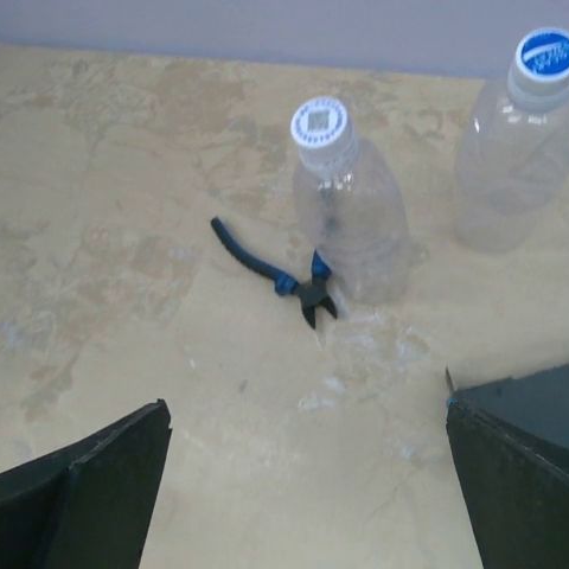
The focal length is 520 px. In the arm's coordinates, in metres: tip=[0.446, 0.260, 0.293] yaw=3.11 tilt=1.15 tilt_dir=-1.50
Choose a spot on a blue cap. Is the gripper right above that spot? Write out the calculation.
Blue cap: pixel (548, 53)
Spot straight below the gripper: (393, 473)
Error right in the picture: about 0.104 m
Error up in the picture: about 0.170 m
Picture right, in the arm's axes = (cos(yaw), sin(yaw)) = (cos(3.11), sin(3.11)) = (-1.000, 0.032)
Picture up, in the arm's axes = (-sin(yaw), cos(yaw)) = (-0.032, -1.000)
Move = error right * picture right + error up * picture up = 0.104 * (-1.000, 0.032) + 0.170 * (-0.032, -1.000) = (-0.109, -0.167) m
Goal = tip + move = (0.446, 0.260) + (-0.109, -0.167) = (0.337, 0.093) m
Length of the move = sqrt((-0.109)^2 + (-0.167)^2) = 0.199 m
Lined up (within 0.02 m)? 0.199 >= 0.02, so no
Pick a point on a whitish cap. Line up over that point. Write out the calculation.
Whitish cap: pixel (320, 120)
Spot straight below the gripper: (393, 473)
Error right in the picture: about -0.005 m
Error up in the picture: about 0.149 m
Picture right, in the arm's axes = (cos(yaw), sin(yaw)) = (cos(3.11), sin(3.11)) = (-1.000, 0.032)
Picture up, in the arm's axes = (-sin(yaw), cos(yaw)) = (-0.032, -1.000)
Move = error right * picture right + error up * picture up = -0.005 * (-1.000, 0.032) + 0.149 * (-0.032, -1.000) = (0.000, -0.149) m
Goal = tip + move = (0.446, 0.260) + (0.000, -0.149) = (0.446, 0.111) m
Length of the move = sqrt(0.000^2 + (-0.149)^2) = 0.149 m
Lined up before moving (within 0.02 m)? 0.149 >= 0.02, so no
